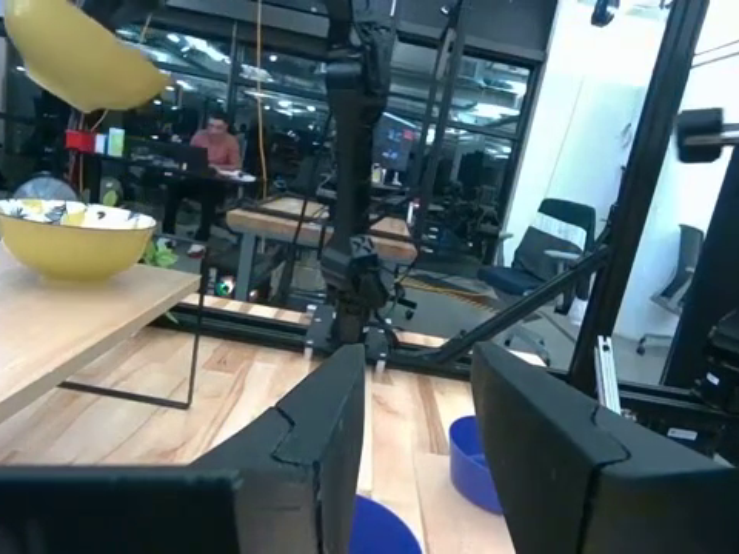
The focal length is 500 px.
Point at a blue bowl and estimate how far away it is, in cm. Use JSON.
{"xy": [468, 463], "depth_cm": 47.6}
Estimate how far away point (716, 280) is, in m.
2.56
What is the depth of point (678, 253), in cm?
366.5
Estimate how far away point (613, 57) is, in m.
3.88
